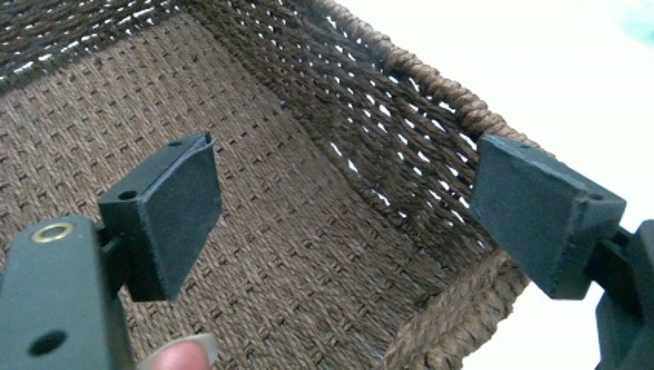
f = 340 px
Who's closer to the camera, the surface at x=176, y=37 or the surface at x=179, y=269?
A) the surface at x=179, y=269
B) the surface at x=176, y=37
A

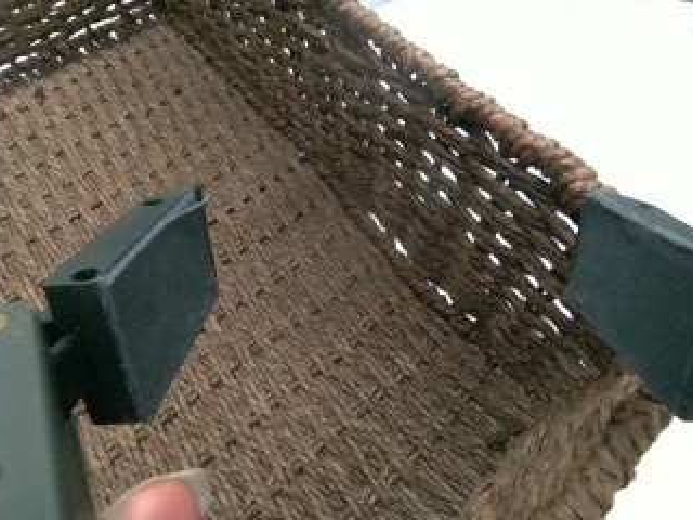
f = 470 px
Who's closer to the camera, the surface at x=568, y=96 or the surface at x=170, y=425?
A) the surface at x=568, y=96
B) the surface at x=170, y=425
B

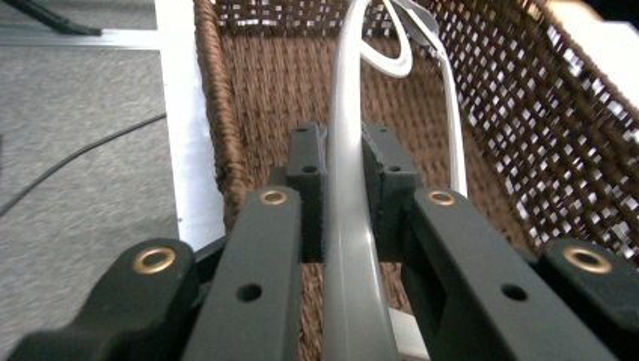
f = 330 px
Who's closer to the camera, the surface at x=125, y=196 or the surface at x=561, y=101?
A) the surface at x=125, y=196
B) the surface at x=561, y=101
B

